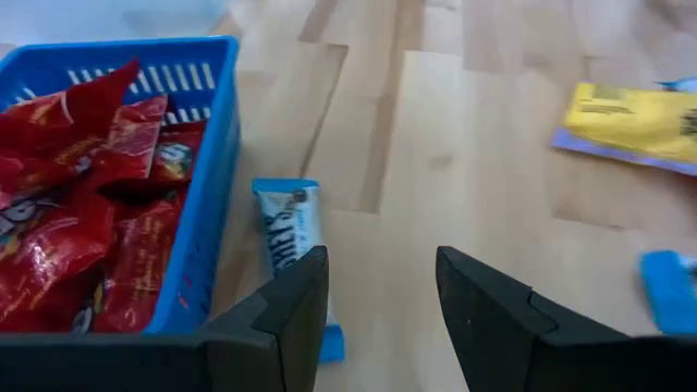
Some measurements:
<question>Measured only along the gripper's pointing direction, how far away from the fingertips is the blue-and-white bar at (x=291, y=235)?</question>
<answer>approximately 1.7 in</answer>
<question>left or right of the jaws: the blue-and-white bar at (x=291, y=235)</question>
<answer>left</answer>
